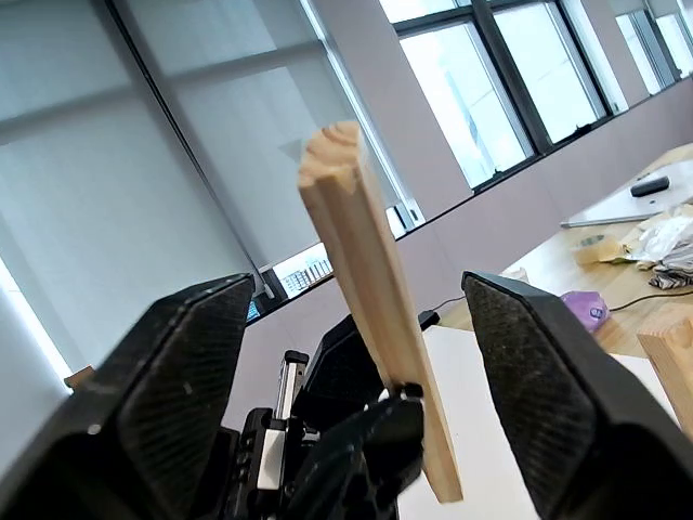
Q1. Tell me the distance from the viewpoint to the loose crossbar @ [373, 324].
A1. 8.6cm

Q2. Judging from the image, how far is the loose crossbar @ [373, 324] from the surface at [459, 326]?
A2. 96.8cm

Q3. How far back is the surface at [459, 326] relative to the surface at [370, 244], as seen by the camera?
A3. 90.8cm

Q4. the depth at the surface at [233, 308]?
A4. 8.7cm

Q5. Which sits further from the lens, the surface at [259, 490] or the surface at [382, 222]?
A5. The surface at [259, 490]

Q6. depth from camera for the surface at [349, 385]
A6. 15.0cm

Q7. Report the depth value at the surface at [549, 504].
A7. 6.3cm

